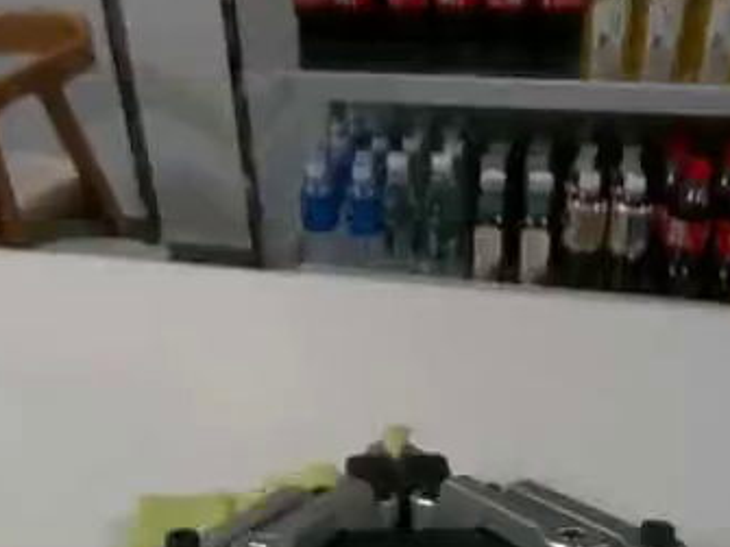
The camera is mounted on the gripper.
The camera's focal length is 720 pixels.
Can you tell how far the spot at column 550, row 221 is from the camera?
1158 mm.
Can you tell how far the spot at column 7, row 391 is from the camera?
344 mm.
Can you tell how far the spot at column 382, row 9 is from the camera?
1084 mm.
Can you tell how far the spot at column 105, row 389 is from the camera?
341 mm.
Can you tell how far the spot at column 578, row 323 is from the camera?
368 mm.
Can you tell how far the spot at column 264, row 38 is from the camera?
1213 mm.
